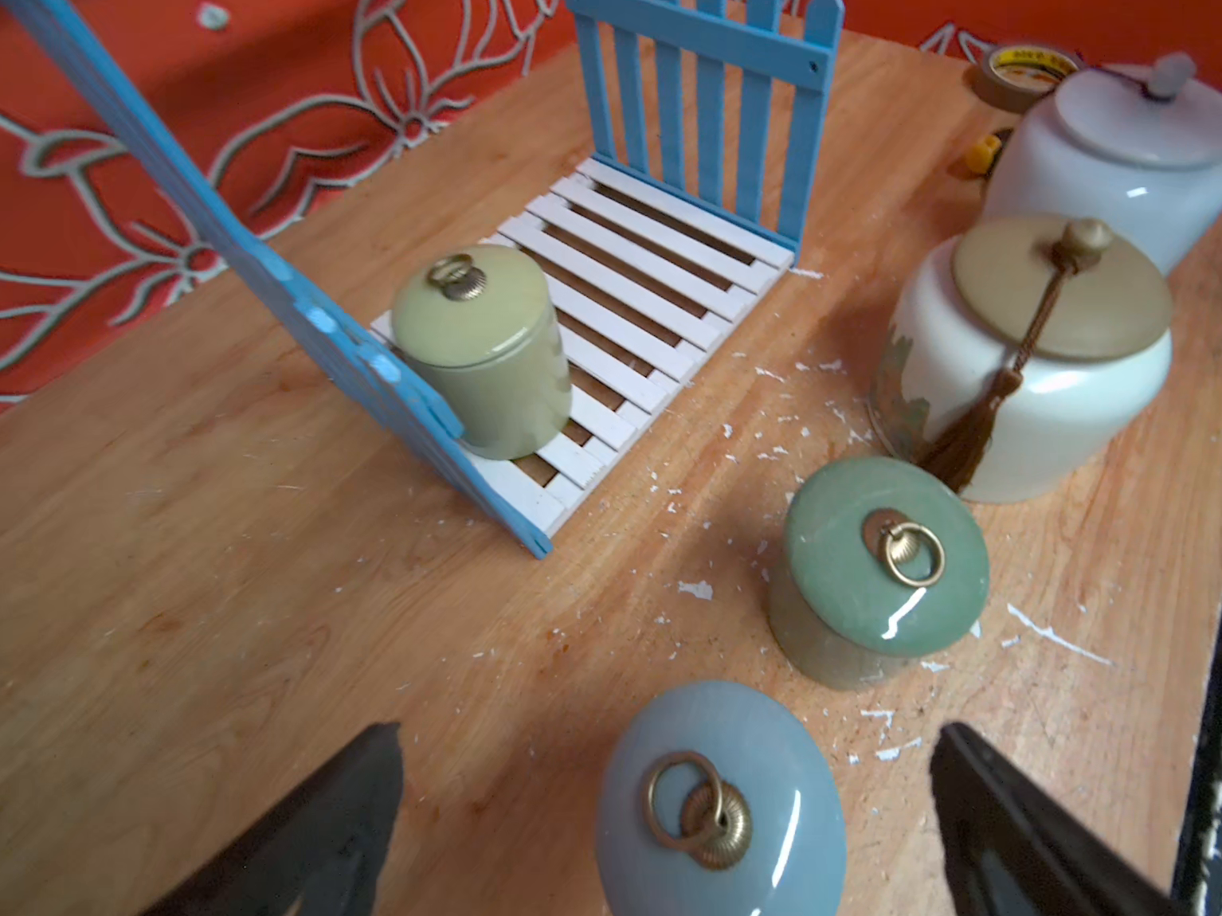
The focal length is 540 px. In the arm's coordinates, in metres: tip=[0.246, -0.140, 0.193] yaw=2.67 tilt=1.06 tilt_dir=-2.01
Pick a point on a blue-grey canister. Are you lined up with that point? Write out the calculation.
Blue-grey canister: pixel (722, 829)
Going straight down, the gripper lands at: (675, 782)
Gap right in the picture ≈ 0.013 m
Gap up in the picture ≈ -0.012 m
Picture right, in the arm's axes = (cos(yaw), sin(yaw)) = (cos(2.67), sin(2.67)) = (-0.891, 0.454)
Picture up, in the arm's axes = (-sin(yaw), cos(yaw)) = (-0.454, -0.891)
Move = gap right * picture right + gap up * picture up = 0.013 * (-0.891, 0.454) + (-0.012) * (-0.454, -0.891) = (-0.006, 0.017) m
New position = tip + move = (0.246, -0.140) + (-0.006, 0.017) = (0.240, -0.123) m
Length of the move = sqrt((-0.006)^2 + 0.017^2) = 0.018 m
Lined up (within 0.02 m)? 0.018 < 0.02, so yes
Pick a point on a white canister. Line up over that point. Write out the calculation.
White canister: pixel (1125, 152)
Going straight down, the gripper lands at: (675, 782)
Gap right in the picture ≈ 0.258 m
Gap up in the picture ≈ 0.283 m
Picture right, in the arm's axes = (cos(yaw), sin(yaw)) = (cos(2.67), sin(2.67)) = (-0.891, 0.454)
Picture up, in the arm's axes = (-sin(yaw), cos(yaw)) = (-0.454, -0.891)
Move = gap right * picture right + gap up * picture up = 0.258 * (-0.891, 0.454) + 0.283 * (-0.454, -0.891) = (-0.358, -0.135) m
New position = tip + move = (0.246, -0.140) + (-0.358, -0.135) = (-0.112, -0.275) m
Length of the move = sqrt((-0.358)^2 + (-0.135)^2) = 0.383 m
Lined up to begin with (within 0.02 m)? 0.383 >= 0.02, so no
